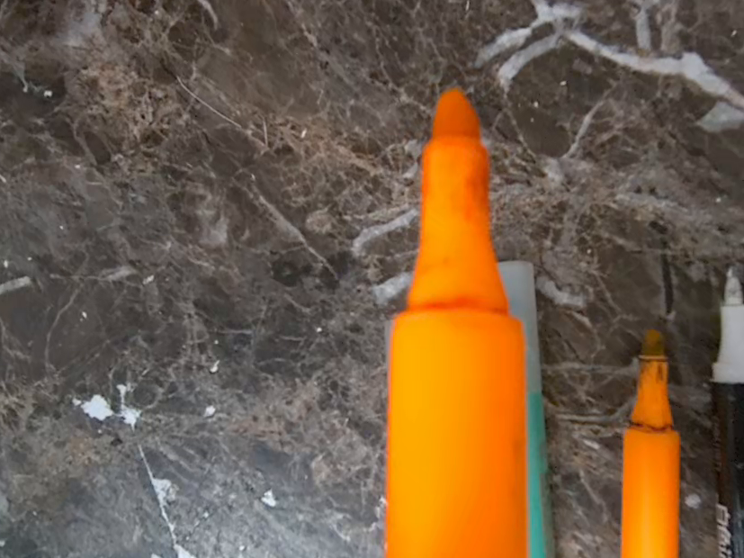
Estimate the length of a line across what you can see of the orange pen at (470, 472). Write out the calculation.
Physical span ≈ 1.5 cm
Opposite edges: (387, 472), (526, 472)
Span in pixels = 526 - 387 = 139 px
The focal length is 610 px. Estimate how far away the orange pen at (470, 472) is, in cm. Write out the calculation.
Distance from the camera = focal length * physical span / span in pixels = 610 * 1.5 / 139 = 6.6 cm
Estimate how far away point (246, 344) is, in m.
0.20
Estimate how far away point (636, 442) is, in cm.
16.7
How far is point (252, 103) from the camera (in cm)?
20.1
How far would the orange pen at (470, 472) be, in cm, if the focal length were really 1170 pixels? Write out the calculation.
Distance from the camera = focal length * physical span / span in pixels = 1170 * 1.5 / 139 = 12.6 cm
